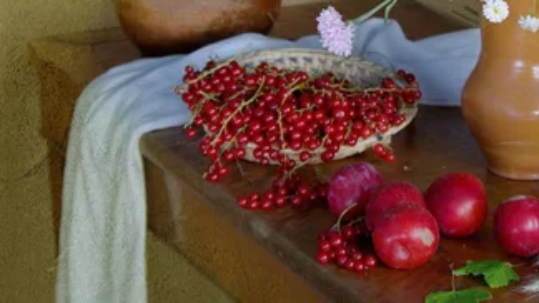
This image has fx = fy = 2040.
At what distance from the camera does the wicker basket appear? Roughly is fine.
~1.7 m.
